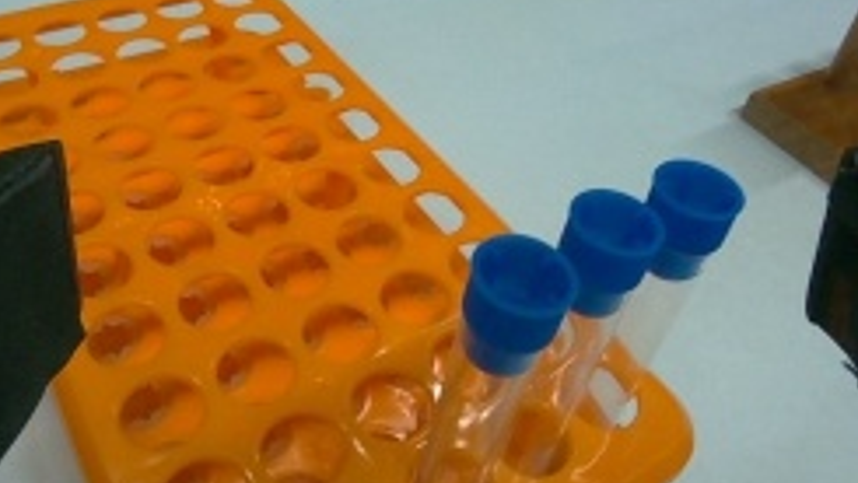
What's the depth to the blue cap at (x=611, y=239), in centimetres?
=> 12.9
Estimate the camera's range to the orange rack. Report lengths in centimetres.
=> 21.3
Looking at the picture, what's the actual width of the blue cap at (x=611, y=239), in centimetres?
=> 1.4
How far is the blue cap at (x=611, y=239) located from the orange rack at (x=281, y=225), in centimetres?
=> 10.6
Guess how far the blue-capped tube at (x=523, y=278) is from the lens. Report lengths in centimetres.
=> 11.8
Compute the real length of the blue cap at (x=611, y=239). Report lengths in centimetres.
=> 2.2
